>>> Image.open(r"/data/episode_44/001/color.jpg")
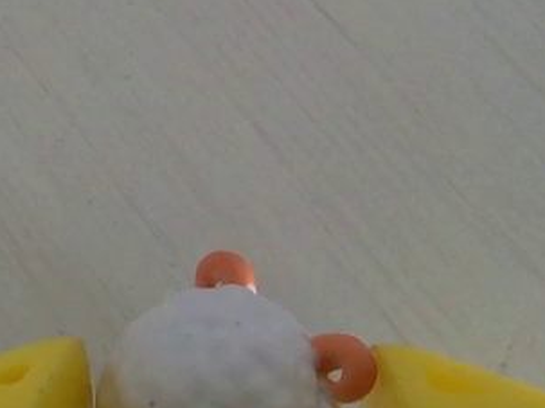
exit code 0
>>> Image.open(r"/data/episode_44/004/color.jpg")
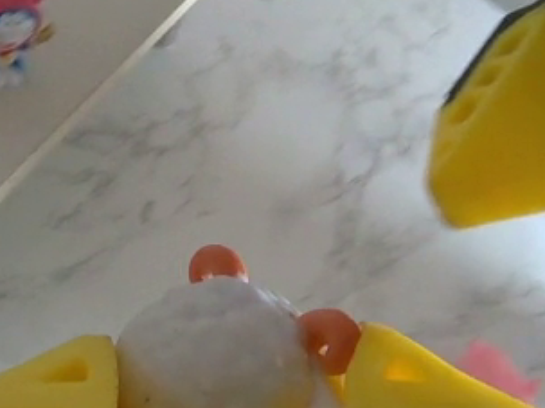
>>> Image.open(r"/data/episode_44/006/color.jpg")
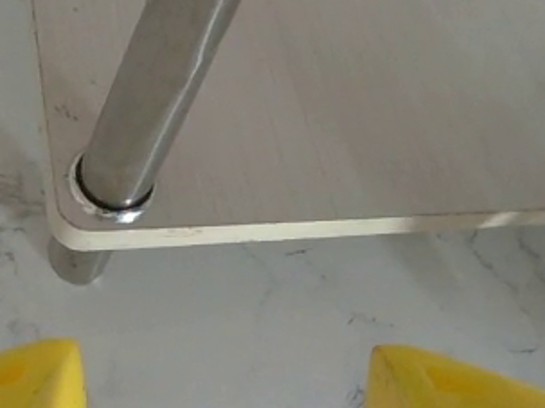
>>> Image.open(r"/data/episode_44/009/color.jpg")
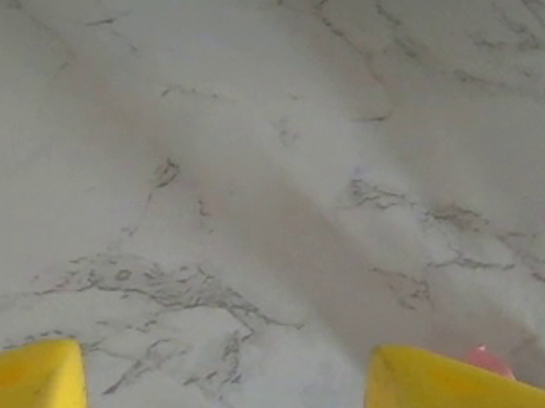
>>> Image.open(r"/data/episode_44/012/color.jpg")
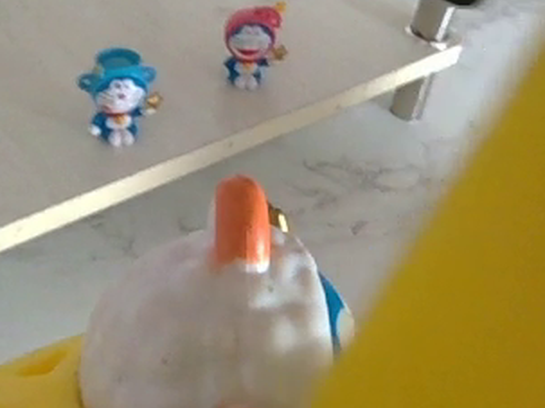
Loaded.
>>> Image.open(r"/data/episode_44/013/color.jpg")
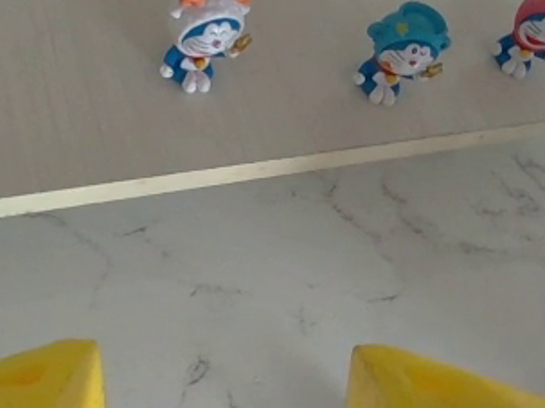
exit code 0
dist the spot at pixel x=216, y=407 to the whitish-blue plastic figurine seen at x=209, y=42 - 154 millimeters.
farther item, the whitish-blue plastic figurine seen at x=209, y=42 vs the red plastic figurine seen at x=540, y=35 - The red plastic figurine.
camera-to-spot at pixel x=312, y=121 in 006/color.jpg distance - 292 millimeters.
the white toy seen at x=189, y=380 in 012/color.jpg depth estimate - 61 millimeters.
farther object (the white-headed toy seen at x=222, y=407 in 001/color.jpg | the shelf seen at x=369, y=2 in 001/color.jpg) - The shelf.
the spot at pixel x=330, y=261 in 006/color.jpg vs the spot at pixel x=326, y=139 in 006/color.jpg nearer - The spot at pixel x=326, y=139 in 006/color.jpg.
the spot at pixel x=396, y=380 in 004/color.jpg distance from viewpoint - 82 millimeters.
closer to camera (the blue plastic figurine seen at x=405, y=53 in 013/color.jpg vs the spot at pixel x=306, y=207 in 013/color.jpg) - The blue plastic figurine seen at x=405, y=53 in 013/color.jpg.
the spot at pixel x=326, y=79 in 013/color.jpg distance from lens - 329 millimeters.
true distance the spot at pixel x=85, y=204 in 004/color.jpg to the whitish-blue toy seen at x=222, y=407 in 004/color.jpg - 295 millimeters.
